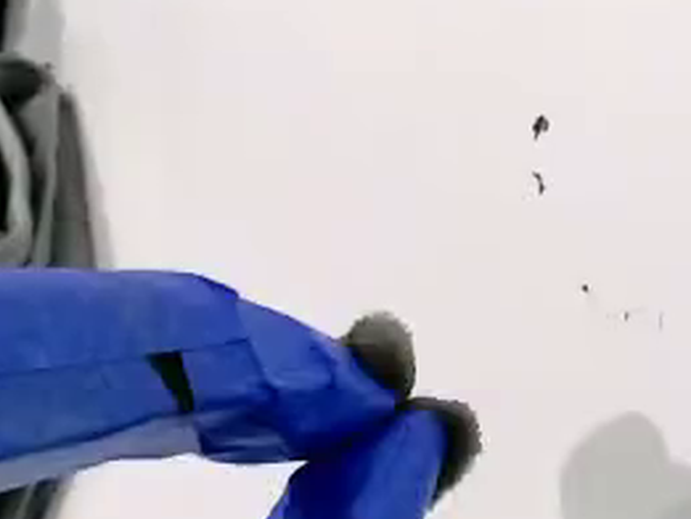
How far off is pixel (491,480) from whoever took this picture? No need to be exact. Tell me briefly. Pixel (491,480) is at a depth of 16 cm.
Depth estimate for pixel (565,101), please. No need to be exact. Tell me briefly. Seen from the camera, pixel (565,101) lies at a depth of 16 cm.
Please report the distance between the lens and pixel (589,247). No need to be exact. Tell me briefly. The depth of pixel (589,247) is 15 cm.
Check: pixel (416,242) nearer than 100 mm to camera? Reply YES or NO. NO
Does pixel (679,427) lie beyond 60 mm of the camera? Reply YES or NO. YES
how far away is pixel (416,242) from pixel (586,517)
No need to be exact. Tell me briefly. The vector from pixel (586,517) to pixel (416,242) has a length of 6 cm.
